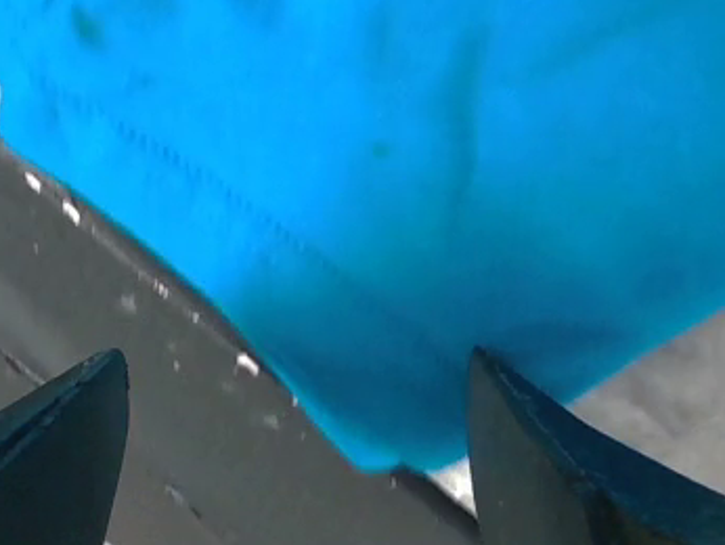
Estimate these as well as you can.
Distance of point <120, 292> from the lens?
19.0cm

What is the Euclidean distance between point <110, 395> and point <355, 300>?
4.7cm

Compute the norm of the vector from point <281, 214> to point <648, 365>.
6.8cm

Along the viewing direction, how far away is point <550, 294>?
13.5cm

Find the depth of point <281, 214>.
15.0cm

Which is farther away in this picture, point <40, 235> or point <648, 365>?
Point <40, 235>

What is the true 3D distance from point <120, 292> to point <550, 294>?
10.3cm

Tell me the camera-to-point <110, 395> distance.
13.3cm

